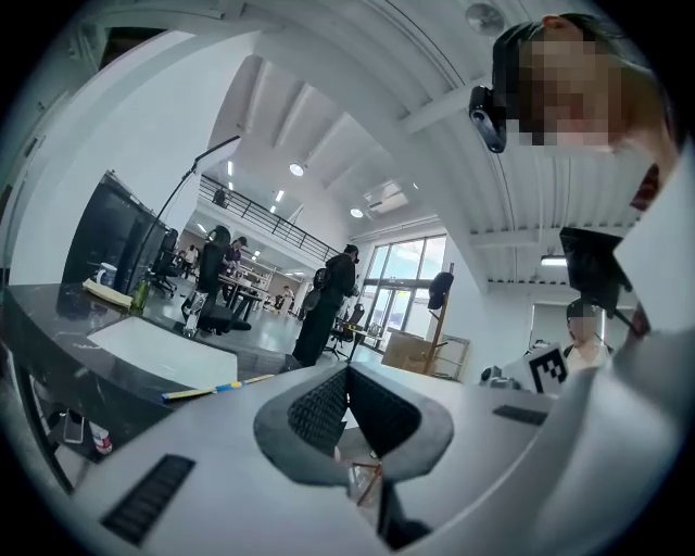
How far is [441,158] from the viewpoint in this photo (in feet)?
4.325

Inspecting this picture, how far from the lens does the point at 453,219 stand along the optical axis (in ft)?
5.978

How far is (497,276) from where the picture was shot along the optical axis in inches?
110.65

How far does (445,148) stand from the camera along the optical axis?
1200mm

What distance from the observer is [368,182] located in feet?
17.778

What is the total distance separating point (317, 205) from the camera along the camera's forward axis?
6.648m

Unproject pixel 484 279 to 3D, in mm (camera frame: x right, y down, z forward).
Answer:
(3000, 16, 2949)

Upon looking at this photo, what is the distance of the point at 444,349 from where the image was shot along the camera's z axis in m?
3.448

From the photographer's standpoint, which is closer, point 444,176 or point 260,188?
point 444,176

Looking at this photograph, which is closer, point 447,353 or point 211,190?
point 447,353

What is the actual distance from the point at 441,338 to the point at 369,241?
4.932m

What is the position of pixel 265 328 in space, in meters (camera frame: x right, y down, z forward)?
(-1.753, 1.074, 3.255)

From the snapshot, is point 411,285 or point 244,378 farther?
point 411,285

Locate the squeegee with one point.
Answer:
(218, 388)

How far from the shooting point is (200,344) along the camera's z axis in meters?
0.464

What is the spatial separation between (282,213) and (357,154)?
12.287 feet

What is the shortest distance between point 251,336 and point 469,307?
15.214 ft

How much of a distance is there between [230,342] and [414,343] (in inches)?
144.54
